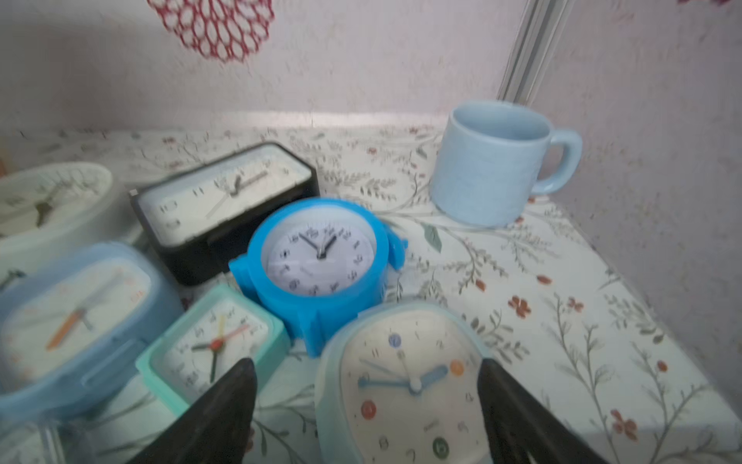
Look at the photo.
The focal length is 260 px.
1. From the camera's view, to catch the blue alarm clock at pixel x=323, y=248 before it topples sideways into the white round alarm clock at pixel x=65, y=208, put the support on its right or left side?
Left
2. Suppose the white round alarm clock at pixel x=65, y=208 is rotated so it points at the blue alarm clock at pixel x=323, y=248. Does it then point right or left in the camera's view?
Right
